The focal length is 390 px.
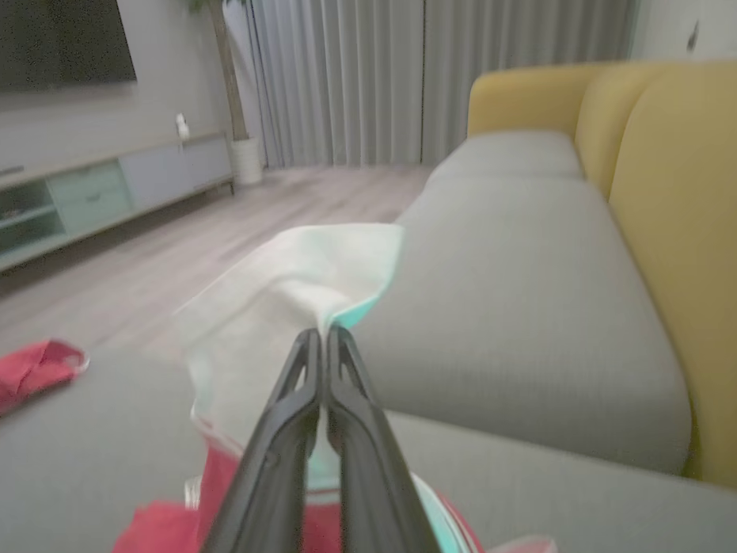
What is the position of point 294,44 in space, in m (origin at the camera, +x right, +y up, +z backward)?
(-0.680, 2.095, -3.635)

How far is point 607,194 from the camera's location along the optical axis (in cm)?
140.4

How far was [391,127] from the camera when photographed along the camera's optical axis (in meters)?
3.699

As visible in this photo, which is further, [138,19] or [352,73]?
[352,73]

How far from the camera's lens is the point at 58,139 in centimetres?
216.2

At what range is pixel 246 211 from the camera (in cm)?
272.3

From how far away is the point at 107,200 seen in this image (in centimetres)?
211.0

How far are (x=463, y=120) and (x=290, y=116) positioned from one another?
165.1 centimetres

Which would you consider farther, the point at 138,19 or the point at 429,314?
the point at 138,19

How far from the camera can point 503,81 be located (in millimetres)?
2538

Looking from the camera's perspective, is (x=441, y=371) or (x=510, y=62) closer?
(x=441, y=371)

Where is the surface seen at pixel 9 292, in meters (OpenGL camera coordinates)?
(-1.780, -0.070, -1.709)

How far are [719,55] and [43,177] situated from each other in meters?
2.830

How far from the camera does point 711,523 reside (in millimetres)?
319

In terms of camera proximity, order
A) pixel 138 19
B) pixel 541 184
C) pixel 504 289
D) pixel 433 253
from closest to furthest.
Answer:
1. pixel 504 289
2. pixel 433 253
3. pixel 541 184
4. pixel 138 19

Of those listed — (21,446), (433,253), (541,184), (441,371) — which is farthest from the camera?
(541,184)

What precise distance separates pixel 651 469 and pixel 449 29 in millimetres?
3517

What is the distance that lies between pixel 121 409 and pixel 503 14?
363.5 cm

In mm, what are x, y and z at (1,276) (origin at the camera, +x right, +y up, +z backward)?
(-2019, 15, -1900)

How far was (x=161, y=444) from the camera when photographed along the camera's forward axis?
1.262 feet

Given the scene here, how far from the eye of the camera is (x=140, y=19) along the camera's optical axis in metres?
2.608

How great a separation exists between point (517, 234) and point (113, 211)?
2210mm

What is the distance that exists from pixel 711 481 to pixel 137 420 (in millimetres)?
684
